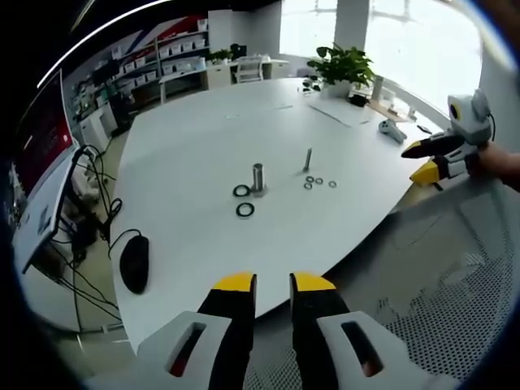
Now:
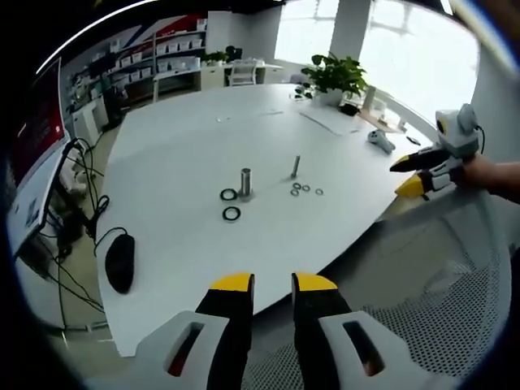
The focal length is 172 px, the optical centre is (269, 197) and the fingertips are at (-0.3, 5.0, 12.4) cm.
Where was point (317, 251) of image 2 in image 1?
[331, 245]
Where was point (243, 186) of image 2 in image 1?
[255, 181]
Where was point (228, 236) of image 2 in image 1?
[242, 233]
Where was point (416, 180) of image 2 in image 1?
[431, 166]
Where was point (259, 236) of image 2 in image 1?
[273, 232]
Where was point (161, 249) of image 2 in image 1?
[175, 248]
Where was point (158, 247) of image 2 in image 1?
[172, 246]
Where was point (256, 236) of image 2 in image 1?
[270, 232]
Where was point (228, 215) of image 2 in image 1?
[241, 212]
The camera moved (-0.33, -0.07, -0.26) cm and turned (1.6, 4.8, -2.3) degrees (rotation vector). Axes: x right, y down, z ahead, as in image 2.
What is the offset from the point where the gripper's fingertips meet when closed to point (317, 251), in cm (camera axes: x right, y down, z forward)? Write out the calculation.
In image 1: (331, 245)
Lens distortion: small
With the camera's turn undone = (331, 245) rotated by (-1.6, -4.8, 2.3) degrees = (314, 251)
Shift in x = 314 − 317 = -3 px, too small to triangulate
Depth by eye ≈ 29.0 cm
Right of the camera ≈ 8.5 cm
Down from the camera ≈ 9.7 cm
From the fingertips = (right, down, depth) − fingertips = (8.5, 9.7, 29.0) − (-0.3, 5.0, 12.4) = (8.8, 4.7, 16.6) cm
Would the fingertips close on that exact spot? no
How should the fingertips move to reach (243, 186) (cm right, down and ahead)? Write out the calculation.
In image 1: (255, 181)
Lens distortion: small
With the camera's turn undone = (255, 181) rotated by (-1.6, -4.8, 2.3) degrees = (241, 185)
Shift in x = 241 − 243 = -2 px, too small to triangulate
Depth by eye ≈ 32.5 cm
Right of the camera ≈ -5.1 cm
Down from the camera ≈ -2.0 cm
From the fingertips = (right, down, depth) − fingertips = (-5.1, -2.0, 32.5) − (-0.3, 5.0, 12.4) = (-4.8, -7.0, 20.1) cm
Would the fingertips close on that exact spot? no
